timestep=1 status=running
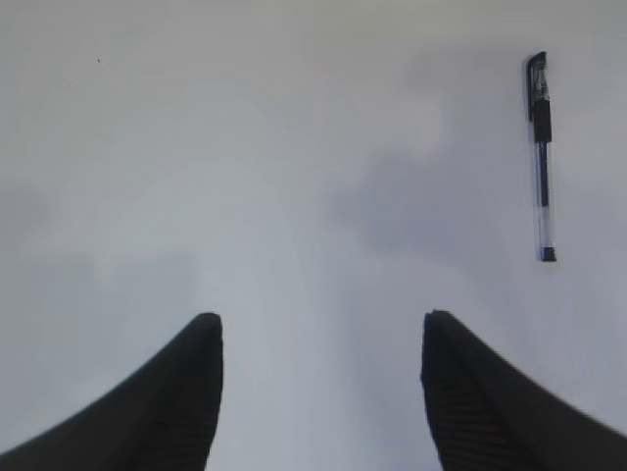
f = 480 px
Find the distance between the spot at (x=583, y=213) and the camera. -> 32.6 centimeters
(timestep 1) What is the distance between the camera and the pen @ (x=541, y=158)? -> 33.3 centimeters
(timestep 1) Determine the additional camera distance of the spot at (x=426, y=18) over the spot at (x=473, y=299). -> 4.7 centimeters
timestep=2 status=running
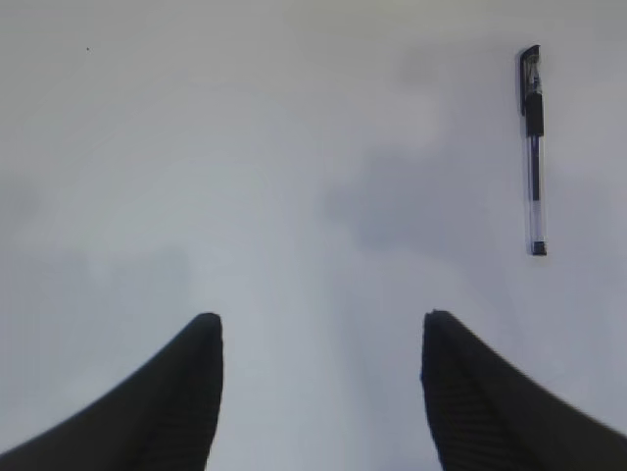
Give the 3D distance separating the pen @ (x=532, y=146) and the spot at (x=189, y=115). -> 23.7 centimeters
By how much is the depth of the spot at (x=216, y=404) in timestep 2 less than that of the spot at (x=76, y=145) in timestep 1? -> 22.4 centimeters
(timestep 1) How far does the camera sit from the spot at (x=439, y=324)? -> 10.8 centimeters
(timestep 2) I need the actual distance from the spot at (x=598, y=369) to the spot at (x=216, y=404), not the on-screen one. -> 28.2 centimeters
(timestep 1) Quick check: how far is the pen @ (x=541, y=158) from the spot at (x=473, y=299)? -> 11.0 centimeters
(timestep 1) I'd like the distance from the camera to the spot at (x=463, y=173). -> 33.2 centimeters
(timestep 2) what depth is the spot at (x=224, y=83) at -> 34.1 centimeters
